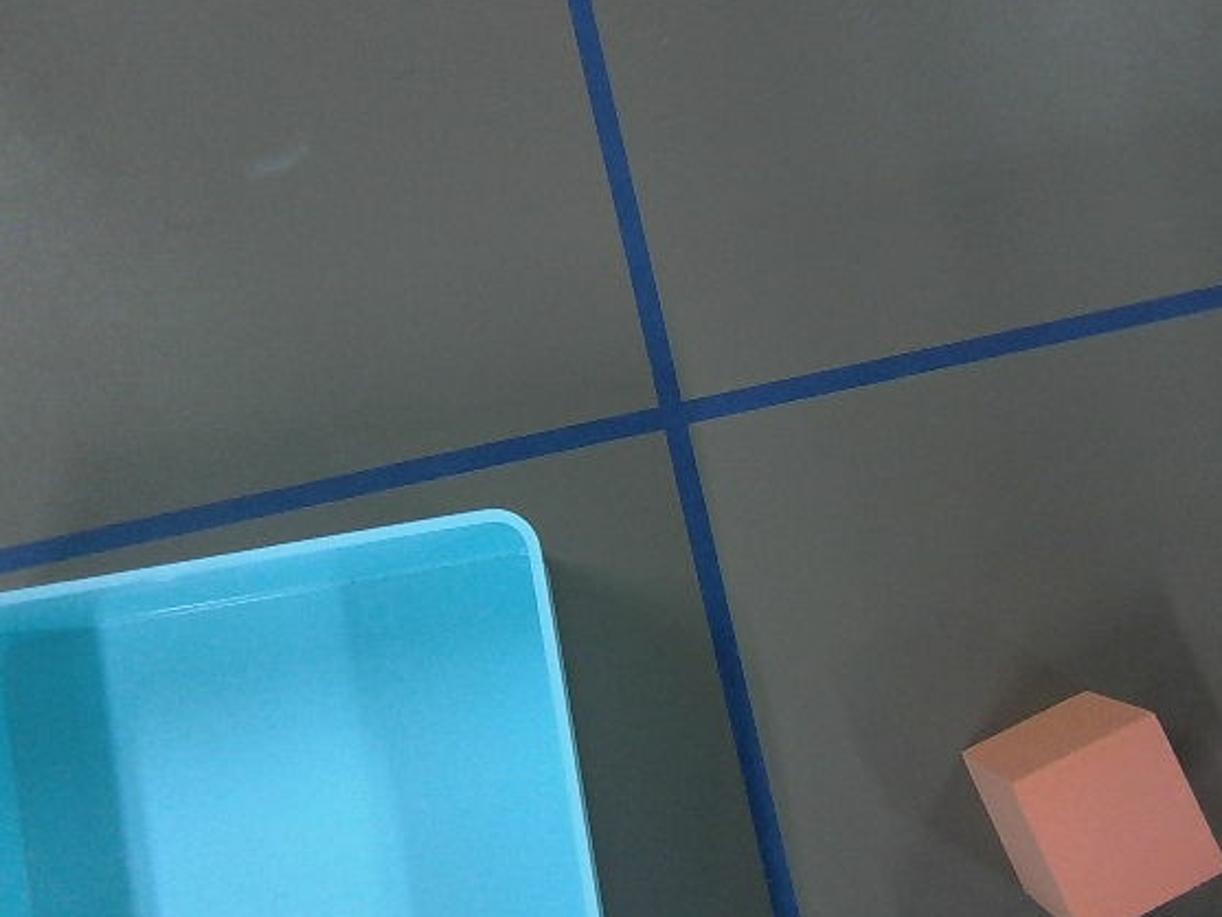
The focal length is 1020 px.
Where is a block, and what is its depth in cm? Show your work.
Location: (1084, 790)
Edge pixels: (1044, 711), (1144, 911)
Span in pixels = √((1144 − 1044)² + (911 − 711)²) = 224 px
Physical span ≈ 8.2 cm
Depth = focal length × physical span ÷ span in pixels = 1020 × 8.2 ÷ 224 = 37.3 cm
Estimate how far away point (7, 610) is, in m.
0.334
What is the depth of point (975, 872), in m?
0.423
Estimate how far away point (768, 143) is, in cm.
44.9
